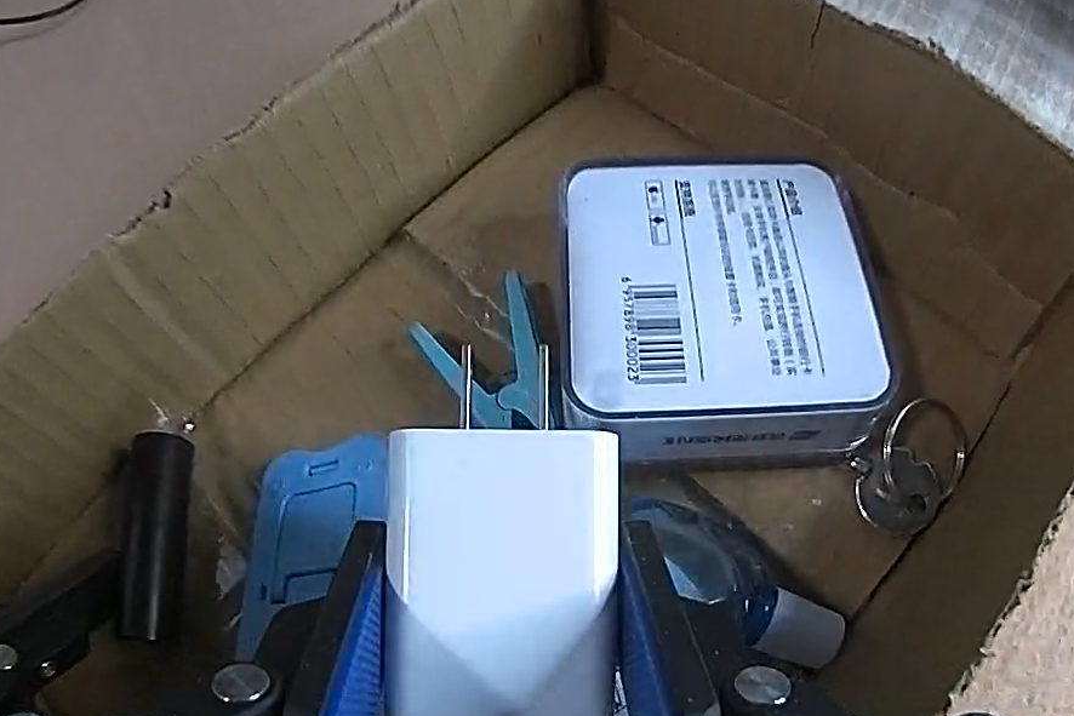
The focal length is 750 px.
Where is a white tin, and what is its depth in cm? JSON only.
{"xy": [725, 293], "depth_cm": 14.9}
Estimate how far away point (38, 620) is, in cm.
13.3
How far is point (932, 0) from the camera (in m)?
0.23
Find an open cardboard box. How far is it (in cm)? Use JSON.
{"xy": [315, 185], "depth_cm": 17.7}
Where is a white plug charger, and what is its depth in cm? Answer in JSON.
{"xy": [498, 576], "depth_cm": 10.5}
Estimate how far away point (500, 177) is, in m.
0.21
